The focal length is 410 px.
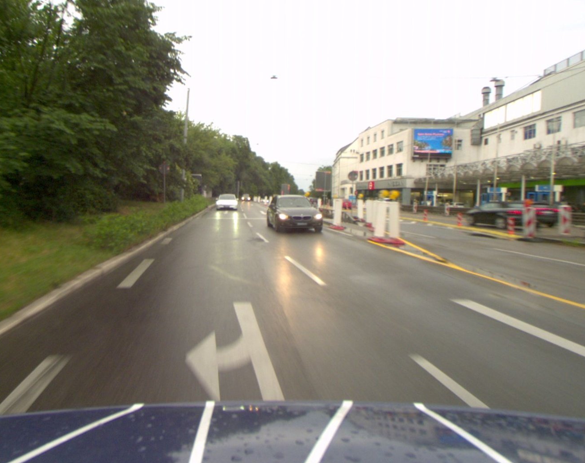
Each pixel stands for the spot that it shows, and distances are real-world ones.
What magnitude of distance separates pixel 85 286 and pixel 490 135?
7236 centimetres

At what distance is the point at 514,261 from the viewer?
10.9 m

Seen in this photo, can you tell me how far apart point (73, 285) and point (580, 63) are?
189 feet

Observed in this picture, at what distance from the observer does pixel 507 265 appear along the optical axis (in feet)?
33.2

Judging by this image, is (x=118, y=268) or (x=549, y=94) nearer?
(x=118, y=268)

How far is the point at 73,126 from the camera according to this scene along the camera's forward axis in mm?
9382

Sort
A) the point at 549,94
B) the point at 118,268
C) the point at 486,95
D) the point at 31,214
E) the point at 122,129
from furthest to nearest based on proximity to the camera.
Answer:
the point at 486,95 → the point at 549,94 → the point at 122,129 → the point at 31,214 → the point at 118,268

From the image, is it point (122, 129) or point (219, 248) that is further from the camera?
point (122, 129)

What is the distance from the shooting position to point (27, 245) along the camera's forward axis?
892cm

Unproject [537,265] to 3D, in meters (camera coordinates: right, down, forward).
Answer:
(5.17, 0.69, 10.34)

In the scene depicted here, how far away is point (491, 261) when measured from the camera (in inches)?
421

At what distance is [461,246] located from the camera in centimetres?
1353

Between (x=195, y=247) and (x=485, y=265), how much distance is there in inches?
298

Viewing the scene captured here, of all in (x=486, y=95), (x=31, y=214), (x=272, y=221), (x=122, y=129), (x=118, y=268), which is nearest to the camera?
(x=118, y=268)

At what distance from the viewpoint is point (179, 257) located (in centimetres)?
1058

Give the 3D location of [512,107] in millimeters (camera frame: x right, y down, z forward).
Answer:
(29637, -17627, 63031)

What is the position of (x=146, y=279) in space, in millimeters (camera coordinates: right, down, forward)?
(-2939, 953, 7728)

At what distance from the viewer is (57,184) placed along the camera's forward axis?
12.2 metres

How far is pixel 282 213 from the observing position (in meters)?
16.5

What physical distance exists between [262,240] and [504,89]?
216 ft

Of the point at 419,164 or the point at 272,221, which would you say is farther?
the point at 419,164

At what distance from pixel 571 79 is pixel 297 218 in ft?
158

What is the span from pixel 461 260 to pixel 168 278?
6.79 m
